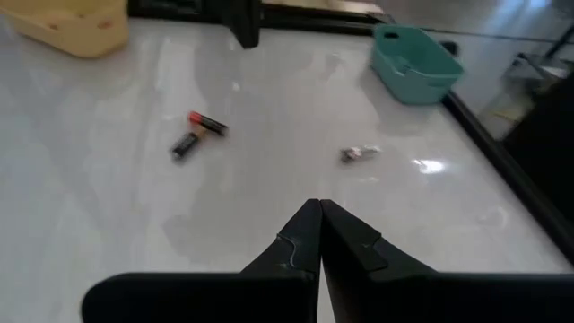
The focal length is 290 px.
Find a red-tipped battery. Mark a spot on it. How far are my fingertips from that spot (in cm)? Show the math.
Where the fingertips would meet: at (317, 213), depth ≈ 10.9 cm
Red-tipped battery: at (198, 119), depth ≈ 34.1 cm
Ahead = object depth - fingertip depth = 34.1 - 10.9 = 23.2 cm
Right of the fingertips ≈ -11.6 cm
Down from the fingertips ≈ -7.0 cm
Straight-line distance = √(ahead² + right² + down²) = √(23.2² + (-11.6)² + (-7.0)²) = 26.9 cm
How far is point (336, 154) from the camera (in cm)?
36.0
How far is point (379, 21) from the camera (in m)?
0.624
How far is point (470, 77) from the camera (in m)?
2.318
